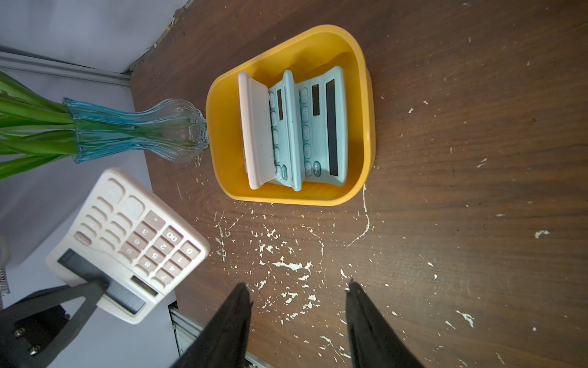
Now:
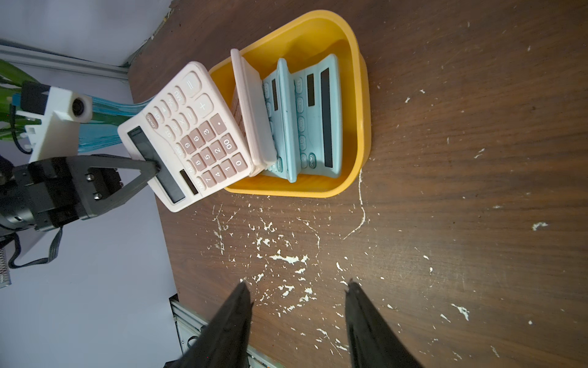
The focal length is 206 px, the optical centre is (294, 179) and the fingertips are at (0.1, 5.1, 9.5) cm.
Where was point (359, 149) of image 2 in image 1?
[366, 159]
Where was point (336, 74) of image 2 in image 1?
[341, 85]
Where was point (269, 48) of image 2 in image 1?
[274, 60]
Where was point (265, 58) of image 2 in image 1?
[271, 68]
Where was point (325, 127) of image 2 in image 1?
[330, 137]
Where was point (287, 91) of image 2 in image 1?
[292, 103]
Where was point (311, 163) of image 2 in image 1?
[316, 172]
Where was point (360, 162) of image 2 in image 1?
[367, 172]
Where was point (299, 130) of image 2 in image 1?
[303, 139]
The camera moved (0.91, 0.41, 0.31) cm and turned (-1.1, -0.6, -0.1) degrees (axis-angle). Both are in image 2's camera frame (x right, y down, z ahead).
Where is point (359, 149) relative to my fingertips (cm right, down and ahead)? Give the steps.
Same point in image 1: (366, 159)
Lens distortion: small, but non-square pixels can throw off triangulation
Estimated depth ≈ 17.8 cm
Right of the camera = (x - centre x) × depth / focal length = (359 - 294) × 17.8 / 206 = 5.6 cm
Down from the camera = (y - centre y) × depth / focal length = (149 - 179) × 17.8 / 206 = -2.6 cm
Offset = (right, down, depth) - fingertips = (5.6, -2.6, 17.8) - (0.1, 5.1, 9.5) = (5.5, -7.7, 8.3) cm
Between the fingers? no
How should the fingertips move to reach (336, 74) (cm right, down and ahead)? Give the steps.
Same point in image 1: (341, 85)
Lens distortion: small
With the camera's turn undone = (341, 85) rotated by (1.1, 0.6, 0.1) degrees = (344, 80)
Shift in x = 344 - 336 = 8 px, too small to triangulate
Estimated depth ≈ 19.8 cm
Right of the camera ≈ 4.0 cm
Down from the camera ≈ -9.4 cm
Offset = (right, down, depth) - fingertips = (4.0, -9.4, 19.8) - (0.1, 5.1, 9.5) = (3.9, -14.5, 10.3) cm
Between the fingers? no
